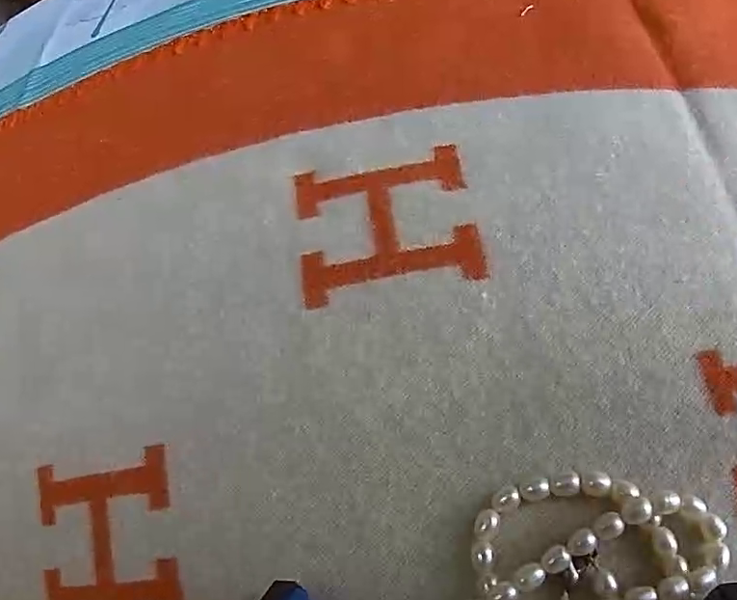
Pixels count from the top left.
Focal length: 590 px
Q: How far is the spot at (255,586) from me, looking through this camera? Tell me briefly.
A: Around 117 millimetres.
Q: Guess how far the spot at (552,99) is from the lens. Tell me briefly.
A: Depth: 162 millimetres.
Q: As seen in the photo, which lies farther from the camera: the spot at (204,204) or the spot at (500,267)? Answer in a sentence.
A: The spot at (204,204) is the more distant one.
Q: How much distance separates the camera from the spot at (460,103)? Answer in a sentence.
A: Its depth is about 166 millimetres.
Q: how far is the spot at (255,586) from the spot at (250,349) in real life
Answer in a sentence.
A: That's roughly 56 millimetres.
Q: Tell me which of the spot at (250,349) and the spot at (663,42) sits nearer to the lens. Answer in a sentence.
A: It looks like the spot at (250,349) is nearer.
